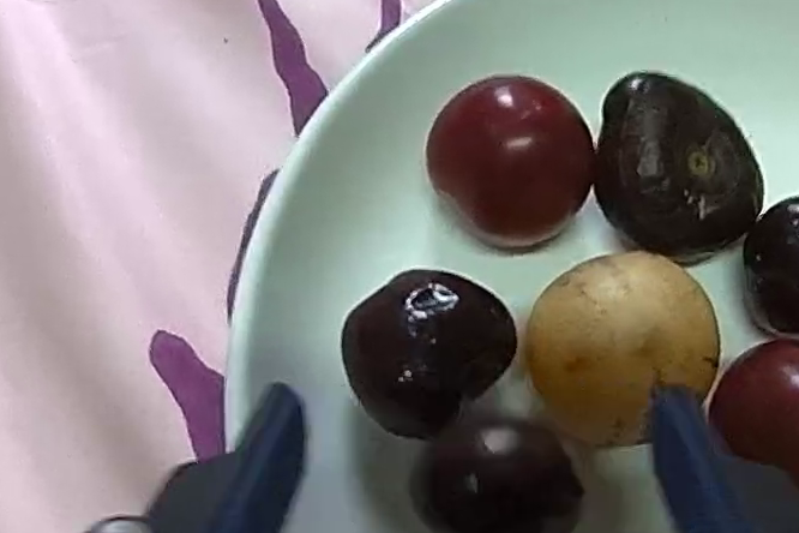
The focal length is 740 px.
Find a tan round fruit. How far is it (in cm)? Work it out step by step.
Position in the image: (620, 346)
Edges: (541, 402), (700, 285)
Size in pixels = √((700 − 541)² + (402 − 285)²) = 197 px
Actual size ≈ 4.0 cm
Distance = focal length × actual size / size in pixels = 740 × 4.0 / 197 = 15.0 cm
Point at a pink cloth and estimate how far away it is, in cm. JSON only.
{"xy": [19, 191], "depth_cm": 18.9}
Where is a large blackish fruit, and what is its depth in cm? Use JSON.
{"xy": [678, 166], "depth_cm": 16.8}
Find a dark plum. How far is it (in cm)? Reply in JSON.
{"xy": [498, 489], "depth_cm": 11.7}
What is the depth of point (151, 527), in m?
0.079
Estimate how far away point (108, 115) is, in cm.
20.7
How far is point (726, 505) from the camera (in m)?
0.084
